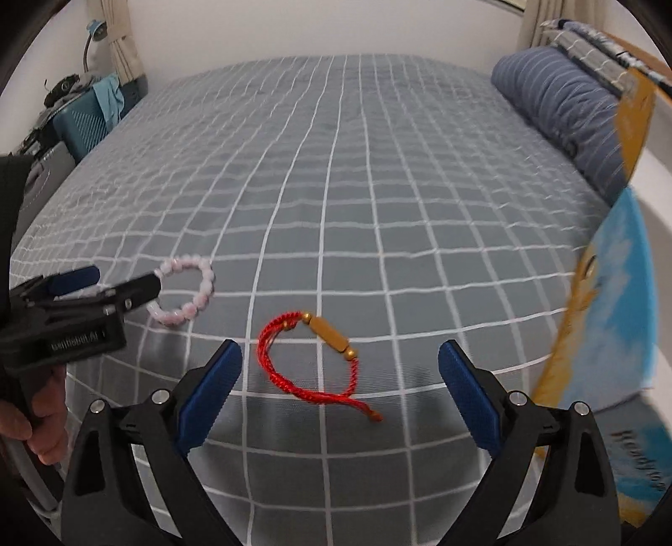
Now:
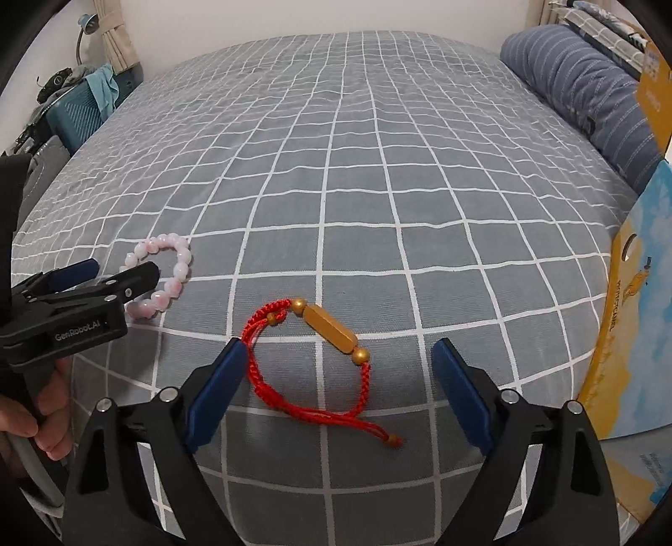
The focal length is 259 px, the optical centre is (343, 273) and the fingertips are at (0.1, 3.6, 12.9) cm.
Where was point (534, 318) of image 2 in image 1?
[490, 329]
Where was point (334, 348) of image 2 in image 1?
[331, 347]
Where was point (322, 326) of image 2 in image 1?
[323, 331]
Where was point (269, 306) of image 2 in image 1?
[283, 316]
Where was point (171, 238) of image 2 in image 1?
[195, 259]
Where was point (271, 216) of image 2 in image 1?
[280, 244]
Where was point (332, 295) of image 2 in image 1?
[329, 309]
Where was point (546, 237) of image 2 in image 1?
[511, 261]
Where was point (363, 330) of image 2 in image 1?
[352, 335]
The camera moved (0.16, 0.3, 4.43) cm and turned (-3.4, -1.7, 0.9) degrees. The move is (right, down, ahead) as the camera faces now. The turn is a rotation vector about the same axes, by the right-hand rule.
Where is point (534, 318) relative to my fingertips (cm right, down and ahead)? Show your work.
In image 1: (490, 329)
Lens distortion: too large to triangulate
Depth ≈ 12.1 cm
Right of the camera ≈ 11.3 cm
Down from the camera ≈ 2.7 cm
From the fingertips = (right, down, depth) - fingertips = (11.3, 2.7, 12.1) - (0.1, 3.6, 12.9) = (11.2, -0.9, -0.8) cm
Is that point where the fingertips would close? no
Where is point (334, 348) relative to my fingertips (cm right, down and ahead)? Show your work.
In image 1: (331, 347)
Lens distortion: too large to triangulate
Depth ≈ 11.7 cm
Right of the camera = (x - centre x) × depth / focal length = (334 - 343) × 11.7 / 259 = -0.4 cm
Down from the camera = (y - centre y) × depth / focal length = (348 - 273) × 11.7 / 259 = 3.4 cm
From the fingertips = (right, down, depth) - fingertips = (-0.4, 3.4, 11.7) - (0.1, 3.6, 12.9) = (-0.5, -0.2, -1.2) cm
Is that point where the fingertips would close? yes
